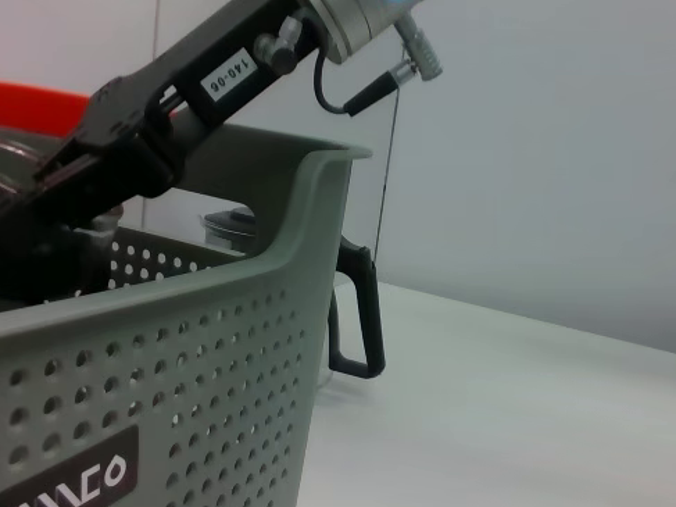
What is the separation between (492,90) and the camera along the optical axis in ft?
2.99

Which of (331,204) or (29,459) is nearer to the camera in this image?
(29,459)

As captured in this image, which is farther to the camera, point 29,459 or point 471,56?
point 471,56

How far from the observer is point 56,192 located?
1.213ft

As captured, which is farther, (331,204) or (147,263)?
(147,263)

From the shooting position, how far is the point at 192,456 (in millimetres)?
280

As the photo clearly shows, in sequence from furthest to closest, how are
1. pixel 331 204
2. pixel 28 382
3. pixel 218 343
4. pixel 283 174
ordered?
pixel 283 174 → pixel 331 204 → pixel 218 343 → pixel 28 382

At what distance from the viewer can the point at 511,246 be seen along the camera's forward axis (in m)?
0.92

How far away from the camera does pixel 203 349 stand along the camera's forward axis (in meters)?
0.27

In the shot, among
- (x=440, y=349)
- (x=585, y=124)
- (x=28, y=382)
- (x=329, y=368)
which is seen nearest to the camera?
(x=28, y=382)

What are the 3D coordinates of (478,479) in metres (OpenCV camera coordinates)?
(0.083, 0.135, 0.500)

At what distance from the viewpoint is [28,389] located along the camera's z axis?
0.21 metres

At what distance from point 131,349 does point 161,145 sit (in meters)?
0.14

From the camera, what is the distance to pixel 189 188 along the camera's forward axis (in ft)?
1.40

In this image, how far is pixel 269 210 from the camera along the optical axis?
400mm

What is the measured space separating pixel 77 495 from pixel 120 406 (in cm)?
2.6

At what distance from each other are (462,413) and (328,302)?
276 mm

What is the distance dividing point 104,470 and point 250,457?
0.09m

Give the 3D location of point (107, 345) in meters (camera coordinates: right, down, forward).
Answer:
(-0.062, 0.025, 0.231)

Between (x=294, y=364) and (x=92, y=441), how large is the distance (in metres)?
0.11

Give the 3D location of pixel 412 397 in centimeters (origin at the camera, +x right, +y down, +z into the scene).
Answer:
(5.5, 10.6, 61.8)

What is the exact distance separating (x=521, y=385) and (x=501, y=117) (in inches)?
13.70

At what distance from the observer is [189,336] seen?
10.39 inches
